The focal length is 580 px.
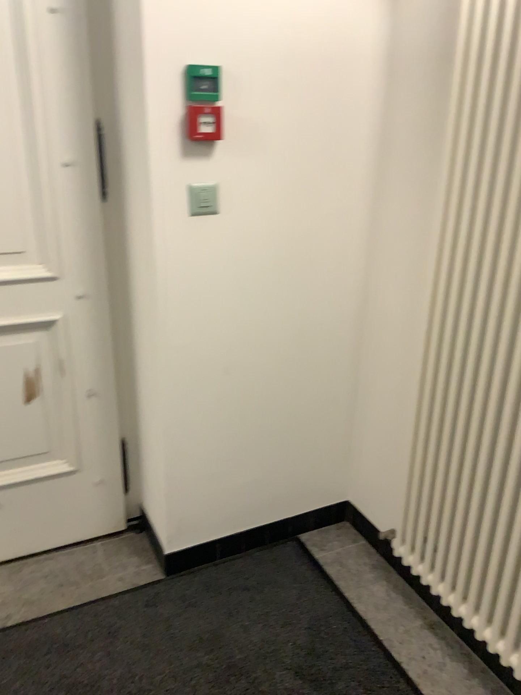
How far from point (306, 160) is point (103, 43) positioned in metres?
0.69

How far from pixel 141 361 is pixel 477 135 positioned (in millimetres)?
1228

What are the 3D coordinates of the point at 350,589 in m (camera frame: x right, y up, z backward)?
(0.31, -0.85, -1.97)

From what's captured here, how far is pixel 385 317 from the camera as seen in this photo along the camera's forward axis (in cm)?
195

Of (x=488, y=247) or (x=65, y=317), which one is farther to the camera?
(x=65, y=317)

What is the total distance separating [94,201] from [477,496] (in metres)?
1.41

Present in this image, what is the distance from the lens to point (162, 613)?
187 centimetres

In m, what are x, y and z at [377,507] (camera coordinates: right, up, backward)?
(0.43, -0.61, -2.12)

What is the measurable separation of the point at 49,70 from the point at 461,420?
1502mm

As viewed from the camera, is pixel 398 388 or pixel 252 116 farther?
pixel 398 388

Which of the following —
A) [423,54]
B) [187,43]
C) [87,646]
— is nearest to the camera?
[187,43]

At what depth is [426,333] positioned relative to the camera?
164 centimetres

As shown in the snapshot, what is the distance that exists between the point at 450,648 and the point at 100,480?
1295mm

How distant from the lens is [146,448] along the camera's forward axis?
6.66 feet

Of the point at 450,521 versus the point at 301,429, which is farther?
the point at 301,429

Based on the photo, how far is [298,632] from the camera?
5.91 ft

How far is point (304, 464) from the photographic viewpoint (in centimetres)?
217

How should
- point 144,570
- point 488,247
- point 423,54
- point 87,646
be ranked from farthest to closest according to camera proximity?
1. point 144,570
2. point 87,646
3. point 423,54
4. point 488,247

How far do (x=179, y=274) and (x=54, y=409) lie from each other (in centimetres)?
69

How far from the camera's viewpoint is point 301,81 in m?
1.69

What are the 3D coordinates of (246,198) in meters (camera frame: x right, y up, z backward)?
(-0.04, 0.42, -1.73)

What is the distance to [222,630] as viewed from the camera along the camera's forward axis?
5.92 feet

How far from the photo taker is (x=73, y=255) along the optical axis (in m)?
1.83
